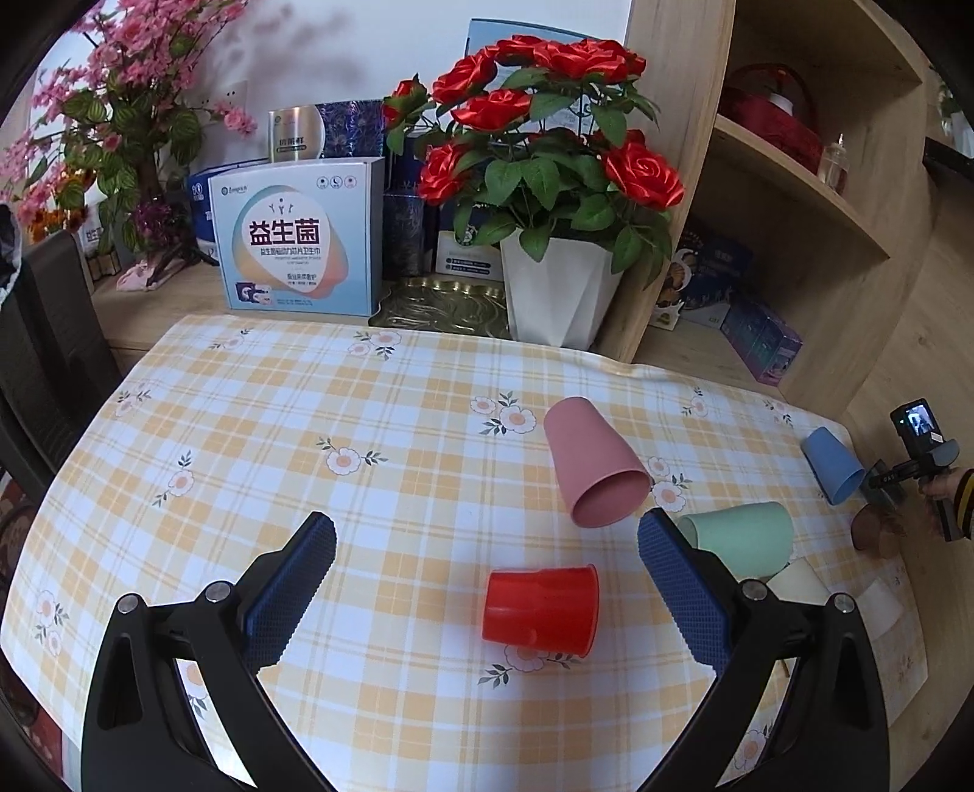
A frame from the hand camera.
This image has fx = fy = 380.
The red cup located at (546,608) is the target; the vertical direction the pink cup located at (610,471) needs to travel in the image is down.
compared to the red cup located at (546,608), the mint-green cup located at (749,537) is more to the right in this shot.
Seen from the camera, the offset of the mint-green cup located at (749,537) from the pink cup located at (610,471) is 12.5 centimetres to the right, 6.0 centimetres down and 2.2 centimetres back.
